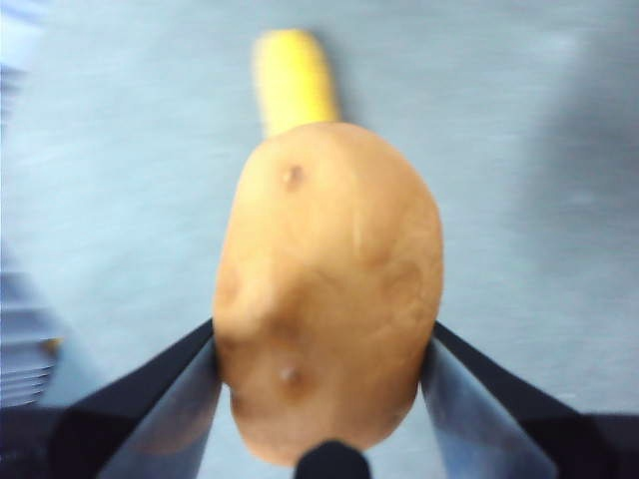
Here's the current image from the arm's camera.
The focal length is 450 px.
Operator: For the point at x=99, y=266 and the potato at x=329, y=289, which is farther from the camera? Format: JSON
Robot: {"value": "point at x=99, y=266"}
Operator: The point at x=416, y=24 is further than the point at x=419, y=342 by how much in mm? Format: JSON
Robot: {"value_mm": 192}
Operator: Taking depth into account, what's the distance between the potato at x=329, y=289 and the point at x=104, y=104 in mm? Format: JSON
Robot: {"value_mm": 447}
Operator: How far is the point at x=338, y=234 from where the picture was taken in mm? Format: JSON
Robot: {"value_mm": 90}
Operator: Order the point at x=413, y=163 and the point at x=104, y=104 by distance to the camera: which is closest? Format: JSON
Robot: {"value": "point at x=413, y=163"}
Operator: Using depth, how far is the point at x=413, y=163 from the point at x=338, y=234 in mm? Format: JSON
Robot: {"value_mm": 219}
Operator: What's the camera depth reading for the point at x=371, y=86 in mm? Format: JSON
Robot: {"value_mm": 312}
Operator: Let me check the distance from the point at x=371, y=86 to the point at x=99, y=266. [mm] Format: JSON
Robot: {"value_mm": 319}
